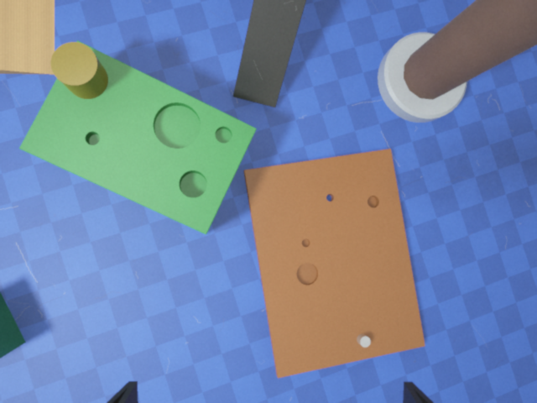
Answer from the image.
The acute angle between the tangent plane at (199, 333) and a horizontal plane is 0°.
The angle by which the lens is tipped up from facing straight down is 8°.
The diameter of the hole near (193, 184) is 1 inch.
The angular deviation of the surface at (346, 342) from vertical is 90°.
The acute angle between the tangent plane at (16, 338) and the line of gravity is 0°.
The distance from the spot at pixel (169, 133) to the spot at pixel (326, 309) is 9 inches.
